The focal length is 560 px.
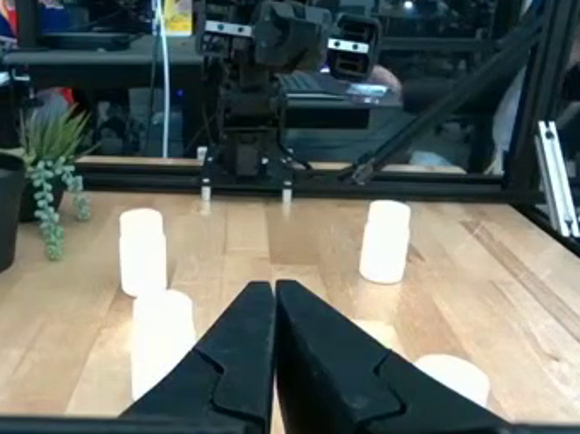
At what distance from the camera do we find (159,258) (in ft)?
1.52

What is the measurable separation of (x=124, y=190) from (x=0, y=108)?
1.51 metres

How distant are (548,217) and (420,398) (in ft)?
2.37

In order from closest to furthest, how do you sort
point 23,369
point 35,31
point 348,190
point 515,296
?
point 23,369, point 515,296, point 348,190, point 35,31

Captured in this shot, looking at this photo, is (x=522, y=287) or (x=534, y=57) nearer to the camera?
(x=522, y=287)

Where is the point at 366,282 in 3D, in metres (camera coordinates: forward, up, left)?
(0.525, -0.060, -0.068)

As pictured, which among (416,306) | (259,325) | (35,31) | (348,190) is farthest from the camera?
(35,31)

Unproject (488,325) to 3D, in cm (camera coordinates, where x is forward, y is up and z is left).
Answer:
(47.5, -8.7, -15.7)

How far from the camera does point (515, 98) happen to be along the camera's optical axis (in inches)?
30.89

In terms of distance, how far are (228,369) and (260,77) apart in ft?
2.08

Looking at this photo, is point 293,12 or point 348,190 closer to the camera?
point 293,12

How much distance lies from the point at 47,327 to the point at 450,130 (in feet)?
2.03

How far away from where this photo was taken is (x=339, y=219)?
67.2 centimetres

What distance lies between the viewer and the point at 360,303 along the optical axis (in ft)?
1.61

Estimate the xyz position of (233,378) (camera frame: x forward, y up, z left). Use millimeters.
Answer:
(66, -19, 7)

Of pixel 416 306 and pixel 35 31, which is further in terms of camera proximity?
pixel 35 31

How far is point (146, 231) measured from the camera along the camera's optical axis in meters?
0.45

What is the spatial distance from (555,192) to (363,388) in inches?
27.75

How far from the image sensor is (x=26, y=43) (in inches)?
39.42

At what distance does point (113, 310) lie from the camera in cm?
44.3

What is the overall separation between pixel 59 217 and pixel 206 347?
1.966 feet

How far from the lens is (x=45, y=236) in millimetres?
541

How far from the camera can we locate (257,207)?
27.21 inches
